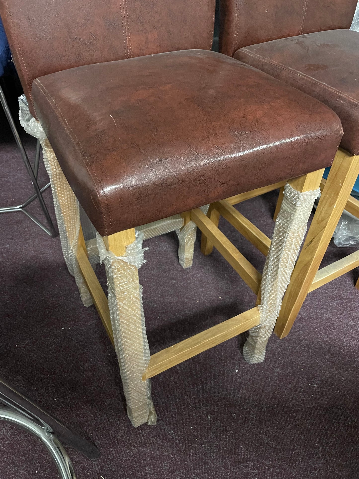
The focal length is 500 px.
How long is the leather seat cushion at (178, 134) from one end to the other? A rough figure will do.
Approx. 47 cm

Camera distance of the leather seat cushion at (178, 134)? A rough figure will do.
Approx. 76 cm

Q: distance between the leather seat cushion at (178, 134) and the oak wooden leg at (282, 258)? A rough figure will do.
Approx. 38 cm

